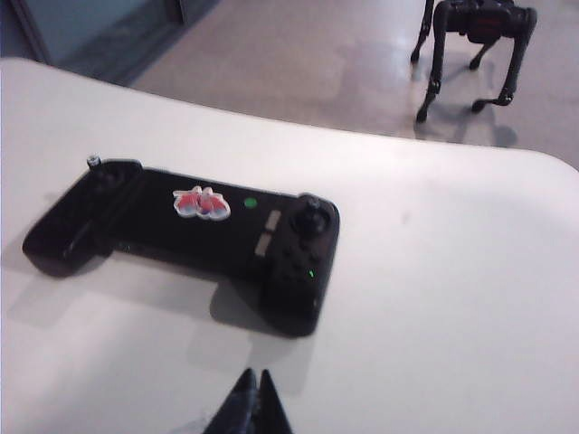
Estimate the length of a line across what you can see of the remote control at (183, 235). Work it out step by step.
Real size ≈ 21.3 cm
Endpoints: (55, 203), (330, 272)
Apparent size = sqrt((330 - 55)^2 + (272 - 203)^2) = 284 px
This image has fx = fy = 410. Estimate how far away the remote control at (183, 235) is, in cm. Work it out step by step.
Distance = focal length * real size / apparent size = 410 * 21.3 / 284 = 30.8 cm
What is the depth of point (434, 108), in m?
1.725
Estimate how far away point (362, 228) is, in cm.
34.6
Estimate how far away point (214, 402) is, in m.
0.252
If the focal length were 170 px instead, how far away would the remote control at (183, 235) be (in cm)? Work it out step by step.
Distance = focal length * real size / apparent size = 170 * 21.3 / 284 = 12.8 cm
